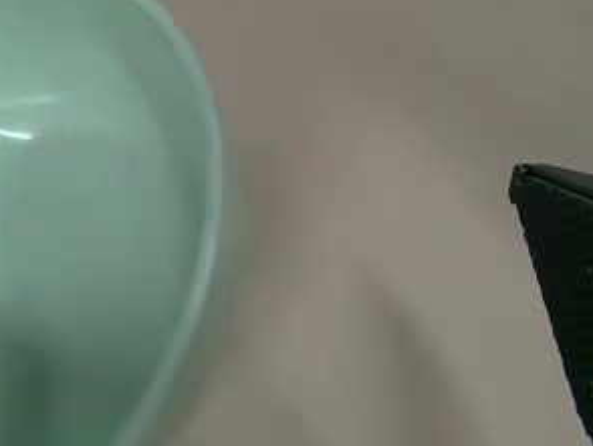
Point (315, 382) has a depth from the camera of 189 mm.
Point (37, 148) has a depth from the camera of 215 mm.
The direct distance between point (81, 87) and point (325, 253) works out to 79 mm.
